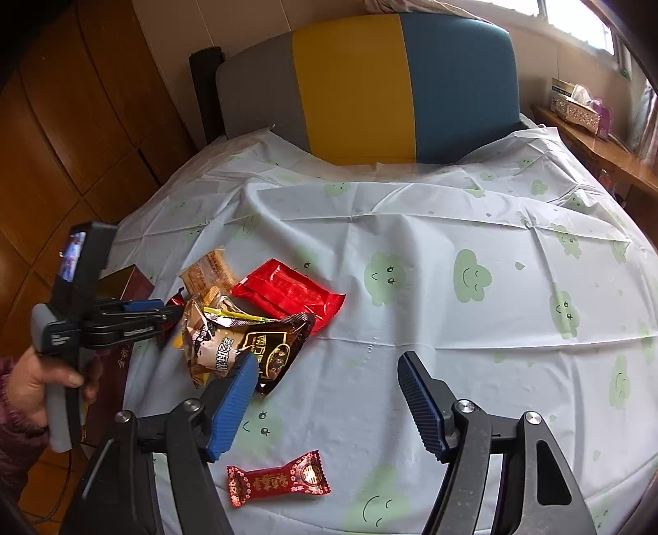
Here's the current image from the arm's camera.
How big is the depth gap between the surface at [510, 258] and the surface at [179, 460]? Measure in metres. Answer in JSON.
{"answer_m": 0.184}
How big is the depth gap between the surface at [353, 130] and the surface at [372, 305]? Measure in metres. Answer in JSON.
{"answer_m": 0.484}
Tell me the distance from the viewpoint to the surface at [129, 351]. Measure in metres. Answer in JSON.
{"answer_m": 0.254}
